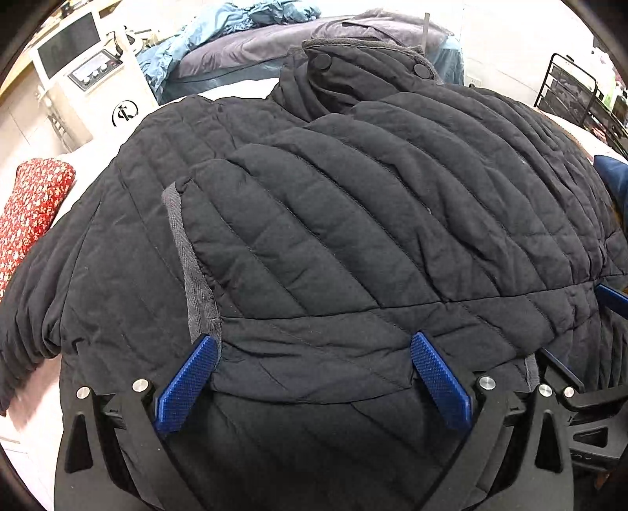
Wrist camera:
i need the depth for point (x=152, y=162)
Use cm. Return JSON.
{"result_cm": 14.5}
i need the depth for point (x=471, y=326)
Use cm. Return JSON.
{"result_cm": 9.1}
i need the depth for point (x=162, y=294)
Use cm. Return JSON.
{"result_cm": 10.9}
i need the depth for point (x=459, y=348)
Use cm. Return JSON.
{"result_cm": 8.9}
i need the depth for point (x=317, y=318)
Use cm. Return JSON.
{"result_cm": 9.8}
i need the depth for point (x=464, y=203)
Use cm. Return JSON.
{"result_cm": 9.3}
